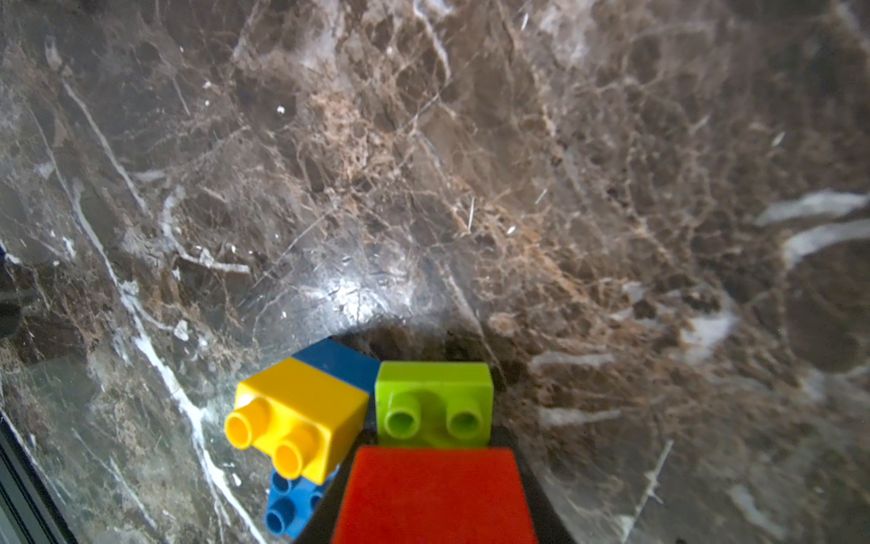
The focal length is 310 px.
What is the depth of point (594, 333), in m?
0.09
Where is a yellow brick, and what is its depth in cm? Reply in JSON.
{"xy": [300, 415], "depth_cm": 8.1}
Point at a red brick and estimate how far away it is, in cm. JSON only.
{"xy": [432, 495], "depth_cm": 5.9}
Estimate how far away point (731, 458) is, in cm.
8.3
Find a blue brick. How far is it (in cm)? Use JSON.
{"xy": [288, 509], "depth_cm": 9.9}
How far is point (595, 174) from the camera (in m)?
0.09
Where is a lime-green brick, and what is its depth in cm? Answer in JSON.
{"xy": [435, 392], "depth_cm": 8.1}
